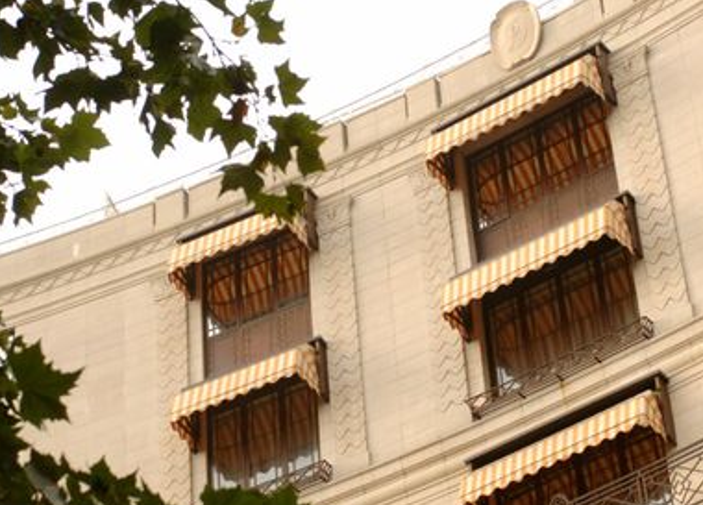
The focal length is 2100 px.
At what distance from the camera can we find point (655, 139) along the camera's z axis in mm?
27018

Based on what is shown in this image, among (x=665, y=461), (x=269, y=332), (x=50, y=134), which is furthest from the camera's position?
(x=269, y=332)

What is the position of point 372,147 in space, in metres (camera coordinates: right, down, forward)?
(0.30, -1.50, 29.87)

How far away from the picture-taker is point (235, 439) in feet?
93.2

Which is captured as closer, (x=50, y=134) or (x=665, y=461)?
(x=50, y=134)

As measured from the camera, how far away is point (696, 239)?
25.8 m

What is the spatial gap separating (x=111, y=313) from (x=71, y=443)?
2.09 metres

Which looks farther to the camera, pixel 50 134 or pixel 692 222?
pixel 692 222

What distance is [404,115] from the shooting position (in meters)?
29.8

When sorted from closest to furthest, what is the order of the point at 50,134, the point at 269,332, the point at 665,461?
the point at 50,134 < the point at 665,461 < the point at 269,332

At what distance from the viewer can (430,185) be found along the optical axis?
29.0m

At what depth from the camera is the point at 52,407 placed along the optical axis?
8.43m

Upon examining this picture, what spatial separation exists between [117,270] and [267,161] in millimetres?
20980

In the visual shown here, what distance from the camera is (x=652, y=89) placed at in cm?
2745

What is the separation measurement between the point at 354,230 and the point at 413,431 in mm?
3591

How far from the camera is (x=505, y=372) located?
26.9m

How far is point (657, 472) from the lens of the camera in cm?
2443

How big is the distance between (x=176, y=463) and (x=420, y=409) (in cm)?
371

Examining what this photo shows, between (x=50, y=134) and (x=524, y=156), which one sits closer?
(x=50, y=134)

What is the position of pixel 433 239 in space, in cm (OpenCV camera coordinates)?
(112, -18, 2846)

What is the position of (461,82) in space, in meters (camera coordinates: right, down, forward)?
(1.55, -2.40, 29.56)

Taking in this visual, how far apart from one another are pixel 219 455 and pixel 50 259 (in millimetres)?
5186

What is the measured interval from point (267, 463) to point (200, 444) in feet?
3.29
